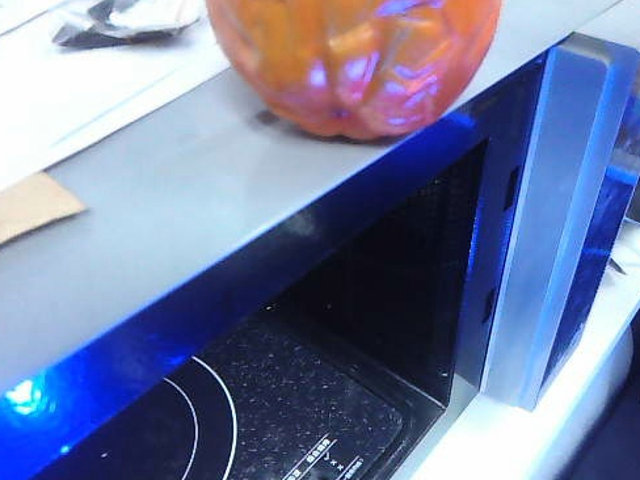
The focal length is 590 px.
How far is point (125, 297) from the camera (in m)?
0.119
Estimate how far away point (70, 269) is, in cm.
12.3
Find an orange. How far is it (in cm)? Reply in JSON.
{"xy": [352, 28], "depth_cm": 12.9}
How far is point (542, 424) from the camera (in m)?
0.388
